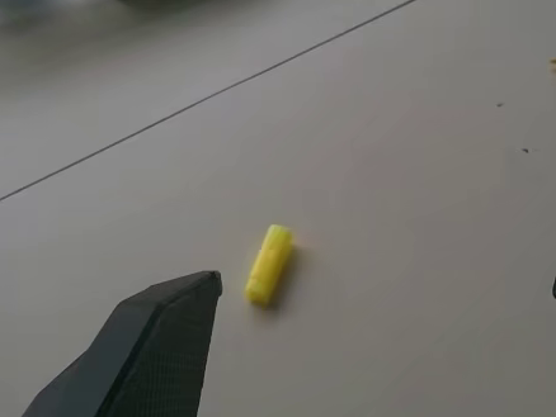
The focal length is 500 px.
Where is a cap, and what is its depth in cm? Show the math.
Pixel: (269, 263)
Edges: (254, 302), (285, 227)
Apparent size = √((285 − 254)² + (302 − 227)²) = 81 px
Actual size ≈ 3.4 cm
Distance from the camera = focal length × actual size ÷ apparent size = 500 × 3.4 ÷ 81 = 21.0 cm
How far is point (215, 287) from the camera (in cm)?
9.8
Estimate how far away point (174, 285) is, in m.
0.085
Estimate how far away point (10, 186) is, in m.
0.229
